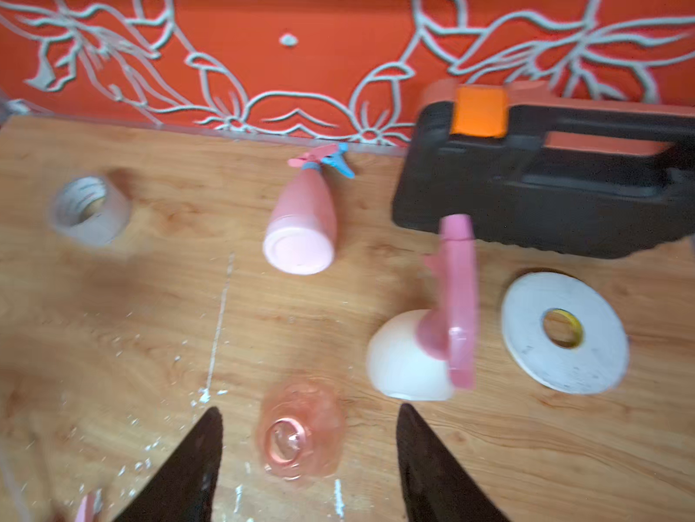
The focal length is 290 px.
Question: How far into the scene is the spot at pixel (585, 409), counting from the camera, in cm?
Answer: 33.7

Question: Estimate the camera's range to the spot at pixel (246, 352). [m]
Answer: 0.344

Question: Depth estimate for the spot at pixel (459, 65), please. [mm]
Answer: 371

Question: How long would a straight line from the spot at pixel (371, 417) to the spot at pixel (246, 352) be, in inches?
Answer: 6.2

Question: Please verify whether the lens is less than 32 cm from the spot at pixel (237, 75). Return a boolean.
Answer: false

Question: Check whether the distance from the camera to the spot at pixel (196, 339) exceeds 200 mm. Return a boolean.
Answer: true

